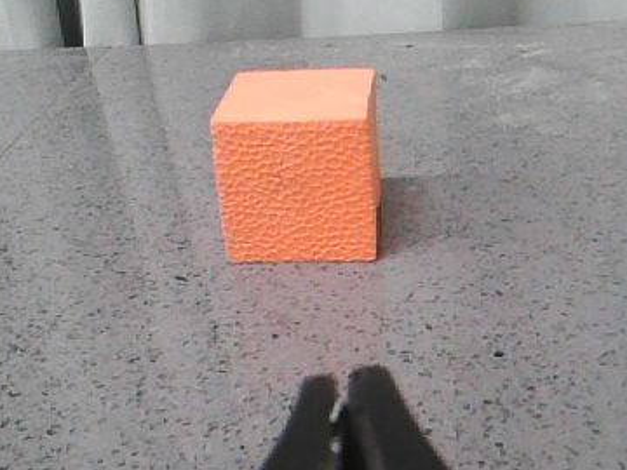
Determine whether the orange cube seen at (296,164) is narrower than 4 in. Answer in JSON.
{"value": true}
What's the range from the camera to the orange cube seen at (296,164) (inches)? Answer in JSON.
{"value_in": 12.5}
